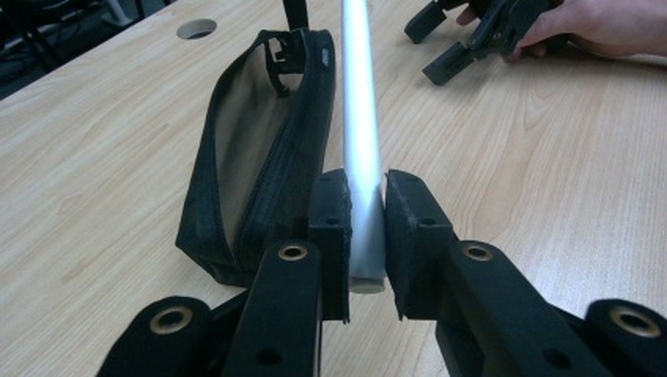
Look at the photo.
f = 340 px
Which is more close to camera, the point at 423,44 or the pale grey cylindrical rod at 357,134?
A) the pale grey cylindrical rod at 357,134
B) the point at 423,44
A
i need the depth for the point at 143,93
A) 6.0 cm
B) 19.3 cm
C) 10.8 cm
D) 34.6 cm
D
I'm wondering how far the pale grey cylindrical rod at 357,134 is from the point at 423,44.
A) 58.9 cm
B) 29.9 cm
B
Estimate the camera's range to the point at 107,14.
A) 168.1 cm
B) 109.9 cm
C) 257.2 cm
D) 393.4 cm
A
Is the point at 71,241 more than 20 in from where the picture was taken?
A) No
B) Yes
A
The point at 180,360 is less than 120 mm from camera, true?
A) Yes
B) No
A
